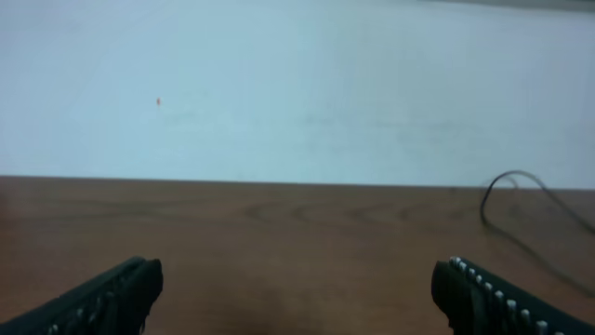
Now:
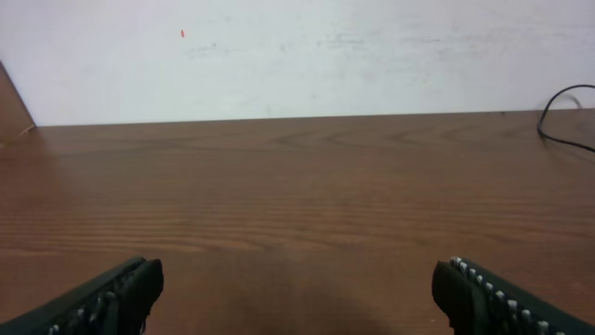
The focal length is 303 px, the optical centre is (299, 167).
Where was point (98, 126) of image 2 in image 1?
[60, 178]
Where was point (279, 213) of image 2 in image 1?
[243, 306]
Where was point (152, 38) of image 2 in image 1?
[126, 102]
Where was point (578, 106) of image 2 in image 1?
[515, 185]
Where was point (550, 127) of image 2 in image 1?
[491, 211]
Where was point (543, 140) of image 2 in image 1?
[485, 225]
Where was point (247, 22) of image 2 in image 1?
[224, 97]
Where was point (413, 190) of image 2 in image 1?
[368, 281]
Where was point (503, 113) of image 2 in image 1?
[453, 190]
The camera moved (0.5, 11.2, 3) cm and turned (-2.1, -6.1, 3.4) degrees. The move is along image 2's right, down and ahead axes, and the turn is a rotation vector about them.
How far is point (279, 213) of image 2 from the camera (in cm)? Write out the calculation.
Same point in image 1: (243, 306)
Lens distortion: small
With the camera's turn undone = (243, 306) rotated by (2.1, 6.1, -3.4) degrees = (284, 293)
Parallax in y = 293 - 213 = 80 px
Pixels from centre = 293 - 167 = 126 px
Depth = (focal length · move down - pixels from centre · move ahead) / parallax = (303 · 11.2 - 126 · 3) / 80 = (3393.6 - 378) / 80 = 3015.6 / 80 = 37.7 cm
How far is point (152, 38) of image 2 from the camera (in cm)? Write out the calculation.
Same point in image 1: (126, 102)
Lens distortion: small
With the camera's turn undone = (126, 102) rotated by (2.1, 6.1, -3.4) degrees = (162, 103)
Parallax in y = 103 - 38 = 65 px
Pixels from centre = 103 - 167 = -64 px
Depth = (focal length · move down - pixels from centre · move ahead) / parallax = (303 · 11.2 - (-64) · 3) / 65 = (3393.6 - (-192)) / 65 = 3585.6 / 65 = 55.2 cm
